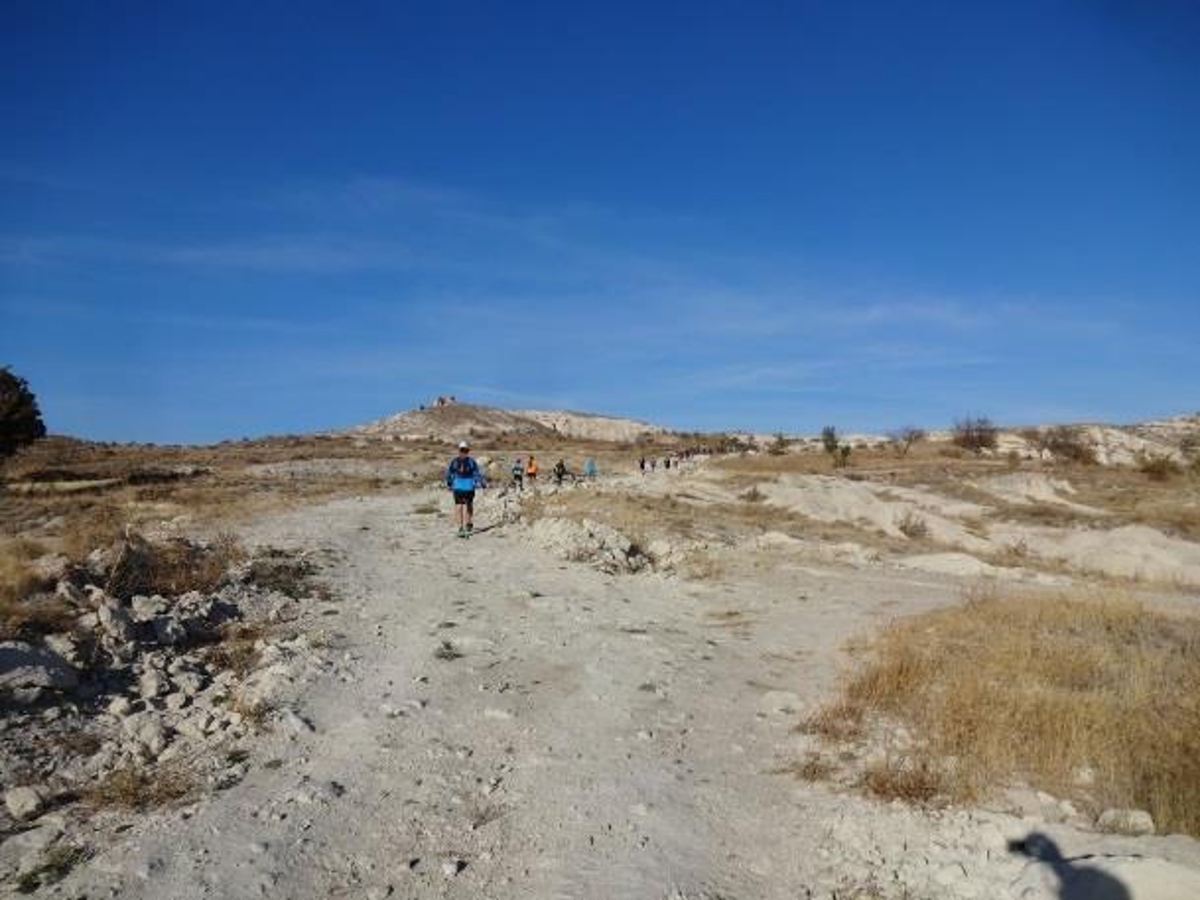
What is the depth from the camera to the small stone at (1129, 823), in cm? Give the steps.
Edge pixels: (1096, 822), (1155, 825)
Real size parallel to the image plane ≈ 39.0 cm
Size in pixels = √((1155 - 1096)² + (825 - 822)²) = 59 px
Focal length ≈ 880 px
Depth = focal length × real size / size in pixels = 880 × 39.0 / 59 = 581.7 cm
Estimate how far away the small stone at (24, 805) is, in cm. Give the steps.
Edge pixels: (3, 802), (46, 802)
Real size parallel to the image plane ≈ 27.5 cm
Size in pixels = 46 - 3 = 43 px
Depth = focal length × real size / size in pixels = 880 × 27.5 / 43 = 562.8 cm
